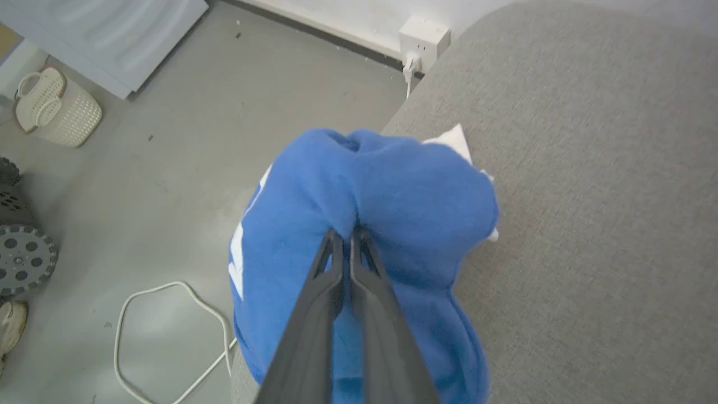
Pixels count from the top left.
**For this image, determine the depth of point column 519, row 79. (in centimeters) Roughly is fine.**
25 cm, roughly.

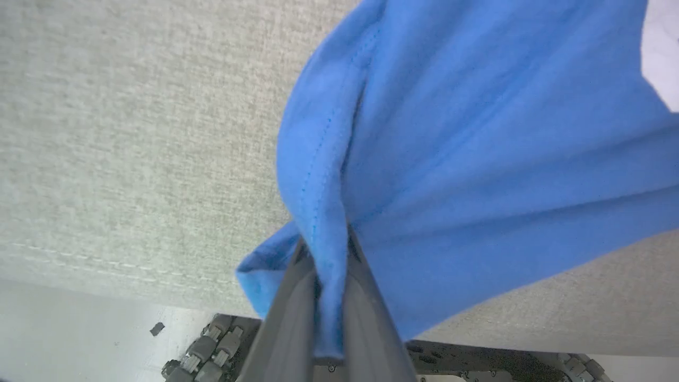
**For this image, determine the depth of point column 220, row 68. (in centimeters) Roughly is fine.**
9 cm, roughly.

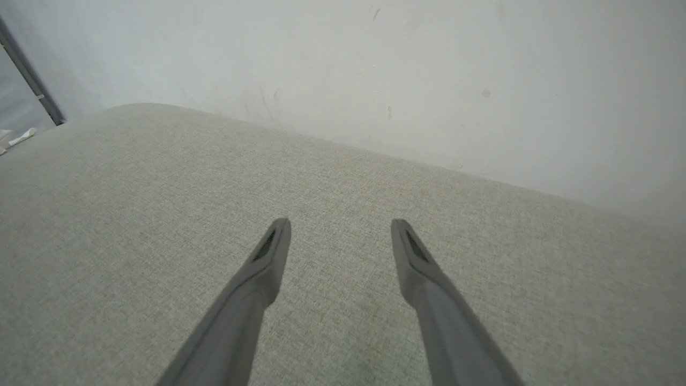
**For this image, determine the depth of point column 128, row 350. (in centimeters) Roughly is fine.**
13 cm, roughly.

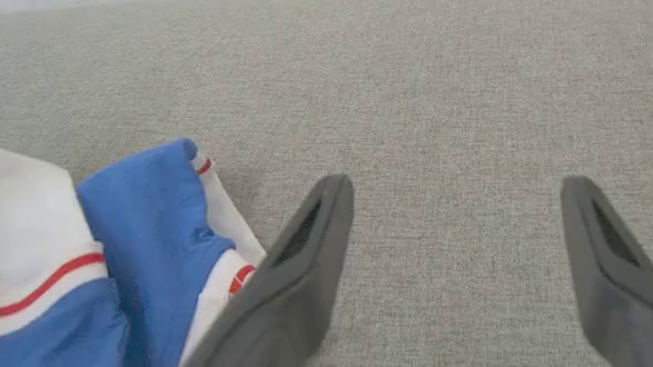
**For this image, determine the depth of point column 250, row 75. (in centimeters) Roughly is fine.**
35 cm, roughly.

